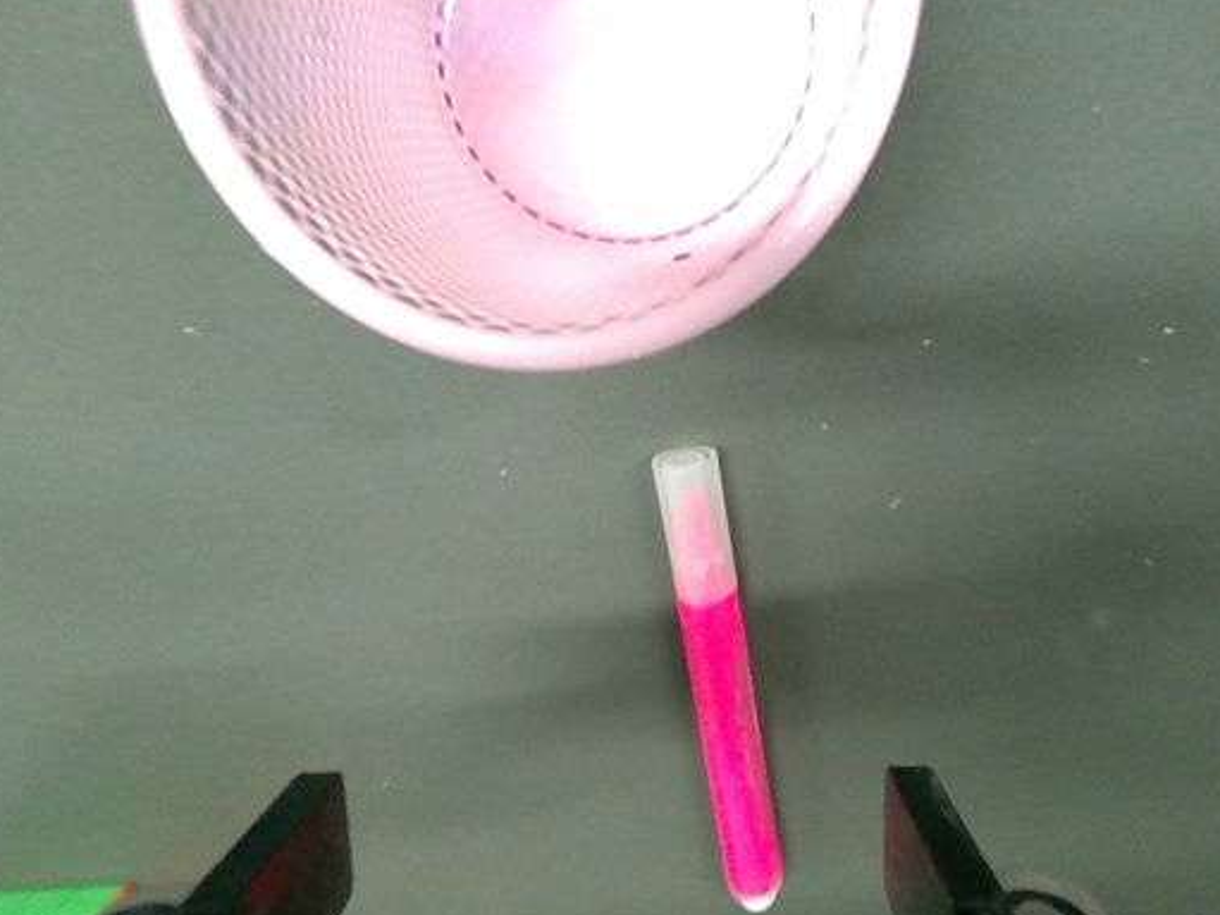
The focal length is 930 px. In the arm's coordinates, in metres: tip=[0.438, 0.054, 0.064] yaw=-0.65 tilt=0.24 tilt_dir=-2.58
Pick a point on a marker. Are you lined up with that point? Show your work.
Marker: at (722, 686)
Where the gripper would land: (663, 628)
Gap right in the image ≈ 0.015 m
Gap up in the image ≈ -0.012 m
Image right, in the arm's axes = (cos(yaw), sin(yaw)) = (cos(-0.65), sin(-0.65)) = (0.796, -0.605)
Image up, in the arm's axes = (-sin(yaw), cos(yaw)) = (0.605, 0.796)
Move = gap right × image right + gap up × image up = 0.015 × (0.796, -0.605) + (-0.012) × (0.605, 0.796) = (0.005, -0.019) m
Goal = tip + move = (0.438, 0.054) + (0.005, -0.019) = (0.443, 0.035) m
Length of the move = √(0.005² + (-0.019)²) = 0.01965 m
Lined up (within 0.02 m)? 0.01965 < 0.02, so yes
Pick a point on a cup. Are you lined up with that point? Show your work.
Cup: at (292, 161)
Where the gripper would land: (663, 628)
Gap right in the image ≈ -0.038 m
Gap up in the image ≈ 0.113 m
Image right, in the arm's axes = (cos(yaw), sin(yaw)) = (cos(-0.65), sin(-0.65)) = (0.796, -0.605)
Image up, in the arm's axes = (-sin(yaw), cos(yaw)) = (0.605, 0.796)
Move = gap right × image right + gap up × image up = -0.038 × (0.796, -0.605) + 0.113 × (0.605, 0.796) = (0.038, 0.113) m
Goal = tip + move = (0.438, 0.054) + (0.038, 0.113) = (0.476, 0.167) m
Length of the move = √(0.038² + 0.113²) = 0.119 m
Lined up (within 0.02 m)? 0.119 ≥ 0.02, so no
